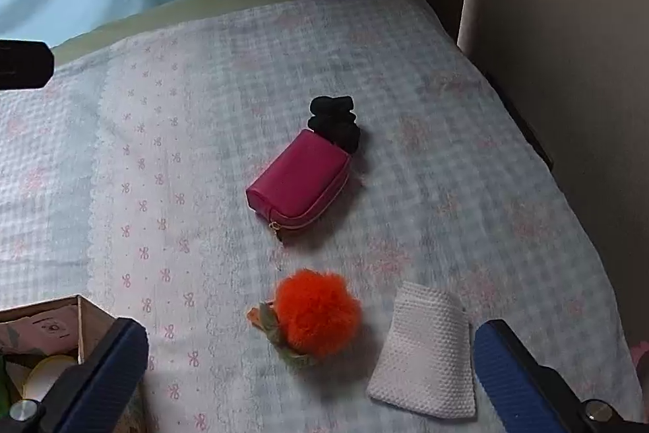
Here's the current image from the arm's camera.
[INFO] the orange fluffy pom-pom charm located at (311,318) aperture needed (centimeters): 7.6
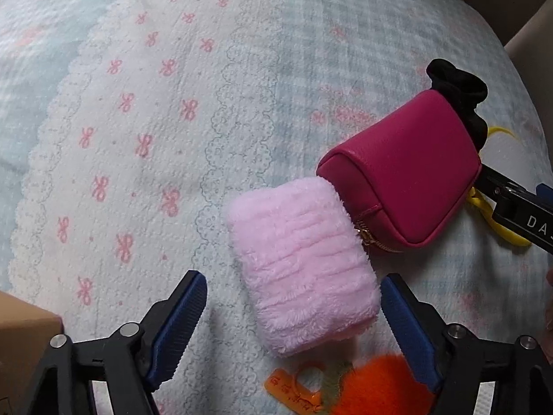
[INFO] the fluffy pink cloth aperture needed (centimeters): 4.7
